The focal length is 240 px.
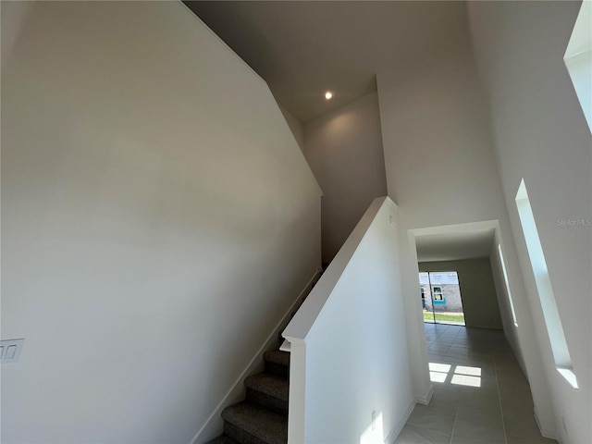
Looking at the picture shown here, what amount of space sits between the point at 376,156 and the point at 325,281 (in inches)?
126

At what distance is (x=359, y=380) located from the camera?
1726 mm

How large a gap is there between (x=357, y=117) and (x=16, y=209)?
181 inches

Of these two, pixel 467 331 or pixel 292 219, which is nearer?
pixel 292 219

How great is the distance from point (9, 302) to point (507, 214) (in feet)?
12.8

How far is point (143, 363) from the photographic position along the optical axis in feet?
5.24

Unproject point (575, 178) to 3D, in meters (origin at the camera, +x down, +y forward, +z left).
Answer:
(-0.19, 1.01, -1.19)

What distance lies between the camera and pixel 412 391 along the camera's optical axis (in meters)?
2.71

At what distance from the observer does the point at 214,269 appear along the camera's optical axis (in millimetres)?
2082

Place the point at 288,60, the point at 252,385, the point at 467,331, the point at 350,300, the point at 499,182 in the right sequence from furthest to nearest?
the point at 467,331, the point at 288,60, the point at 499,182, the point at 252,385, the point at 350,300

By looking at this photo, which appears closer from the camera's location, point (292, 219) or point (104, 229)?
point (104, 229)

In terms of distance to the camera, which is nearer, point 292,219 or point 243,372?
point 243,372

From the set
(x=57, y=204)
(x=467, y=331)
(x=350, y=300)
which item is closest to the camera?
(x=57, y=204)

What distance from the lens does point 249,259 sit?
7.87 feet

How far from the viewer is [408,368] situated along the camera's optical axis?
8.89 ft

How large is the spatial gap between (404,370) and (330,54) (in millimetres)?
4352

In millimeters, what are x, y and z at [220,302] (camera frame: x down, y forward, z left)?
(706, 2090, 658)

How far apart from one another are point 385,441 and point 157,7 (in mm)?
3812

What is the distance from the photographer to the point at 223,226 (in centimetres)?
221

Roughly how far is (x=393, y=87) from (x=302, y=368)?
403 centimetres

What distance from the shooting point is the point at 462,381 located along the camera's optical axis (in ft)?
10.8

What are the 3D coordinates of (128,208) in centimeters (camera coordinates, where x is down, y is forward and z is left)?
(-9, 162, 113)

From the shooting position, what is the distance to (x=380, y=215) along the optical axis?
2592 millimetres
